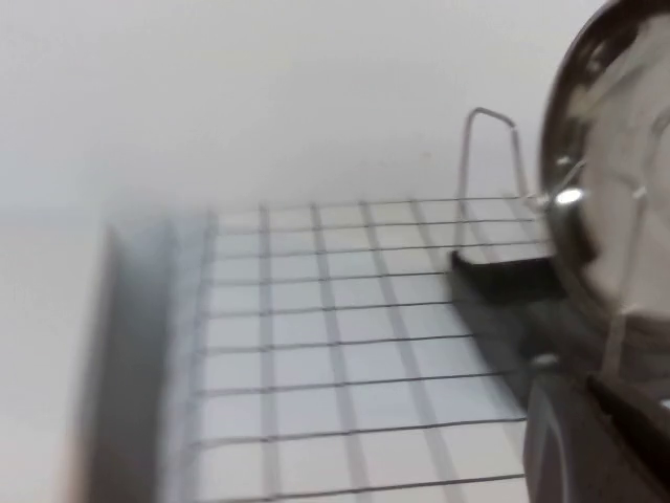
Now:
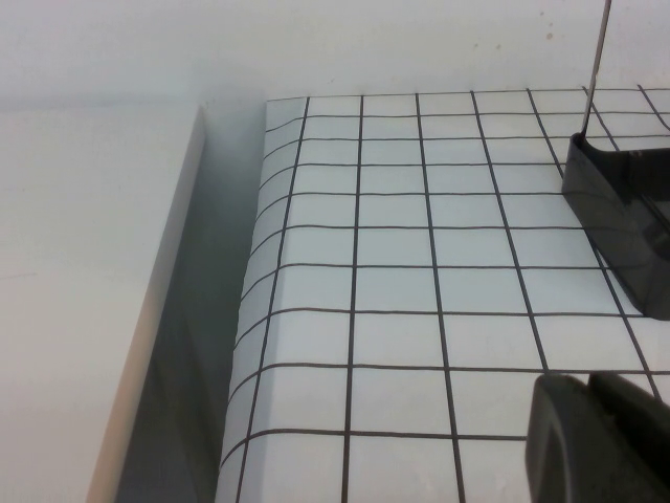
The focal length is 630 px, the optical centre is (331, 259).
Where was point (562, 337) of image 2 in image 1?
[456, 448]
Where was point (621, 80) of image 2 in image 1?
[491, 187]
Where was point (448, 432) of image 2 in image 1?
out of view
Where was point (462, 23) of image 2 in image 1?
[348, 145]
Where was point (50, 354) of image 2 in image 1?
out of view
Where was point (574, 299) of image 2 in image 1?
[464, 407]
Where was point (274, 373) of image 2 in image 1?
out of view
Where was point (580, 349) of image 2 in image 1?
[472, 458]
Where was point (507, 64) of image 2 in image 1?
[391, 178]
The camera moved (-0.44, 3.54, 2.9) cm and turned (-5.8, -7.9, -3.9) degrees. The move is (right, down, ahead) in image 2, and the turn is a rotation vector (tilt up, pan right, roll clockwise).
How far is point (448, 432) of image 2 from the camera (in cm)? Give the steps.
Same point in image 1: out of view, so can't triangulate
Depth ≈ 28.1 cm
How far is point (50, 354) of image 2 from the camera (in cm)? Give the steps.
Same point in image 1: out of view, so can't triangulate
Depth ≈ 33.2 cm
